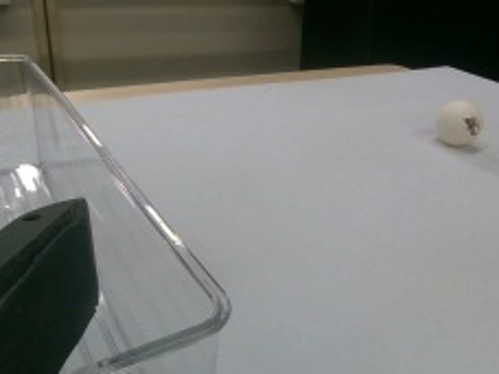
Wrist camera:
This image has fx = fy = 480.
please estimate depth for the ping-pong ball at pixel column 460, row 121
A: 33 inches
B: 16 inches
B
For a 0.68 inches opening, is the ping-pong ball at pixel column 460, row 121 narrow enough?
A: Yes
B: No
B
